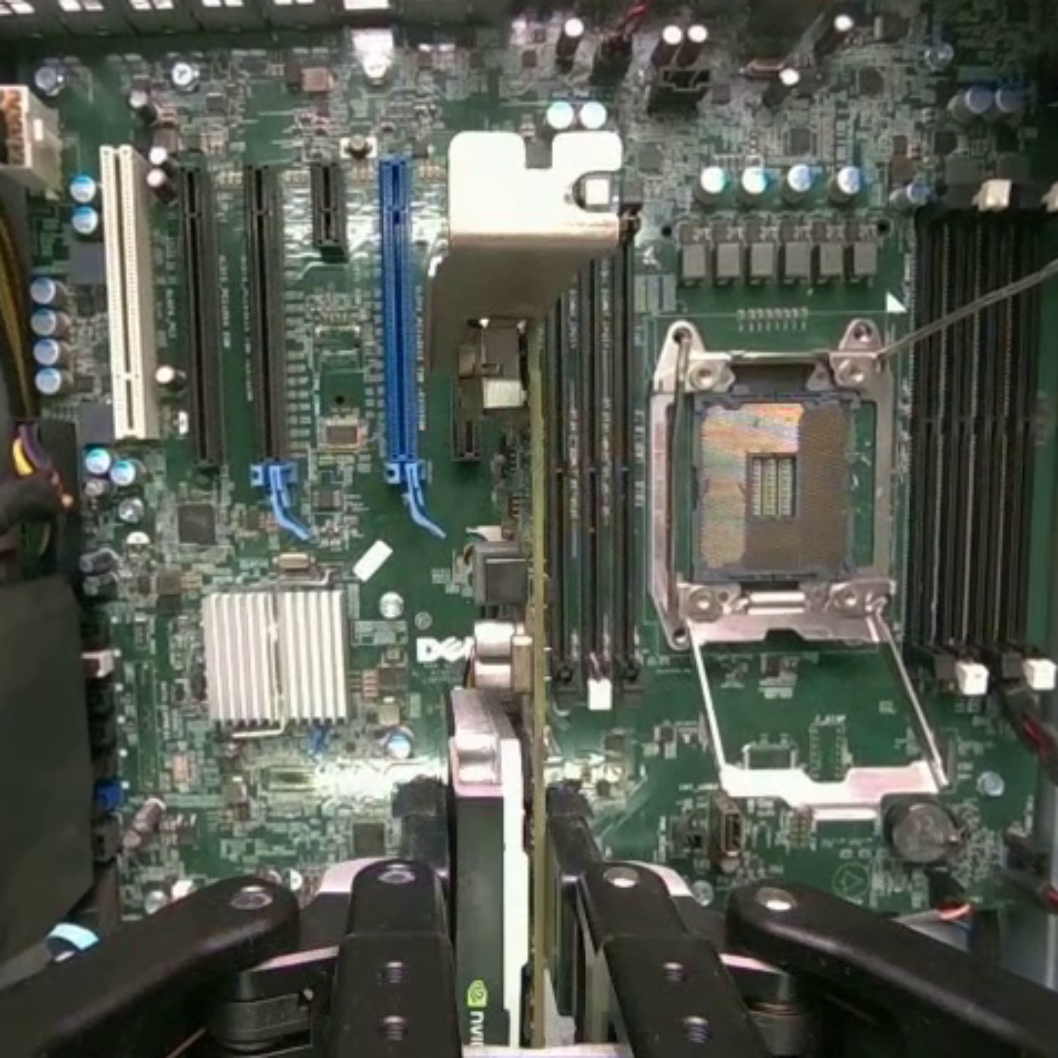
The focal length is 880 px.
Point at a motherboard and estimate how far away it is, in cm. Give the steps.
Pixel: (309, 500)
Edge pixels: (82, 458), (1051, 456)
Apparent size = √((1051 - 82)² + (458 - 456)²) = 969 px
Physical size ≈ 30.4 cm
Depth = focal length × physical size / apparent size = 880 × 30.4 / 969 = 27.6 cm
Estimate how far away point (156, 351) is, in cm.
27.1
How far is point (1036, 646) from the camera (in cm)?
27.9
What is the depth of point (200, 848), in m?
0.289
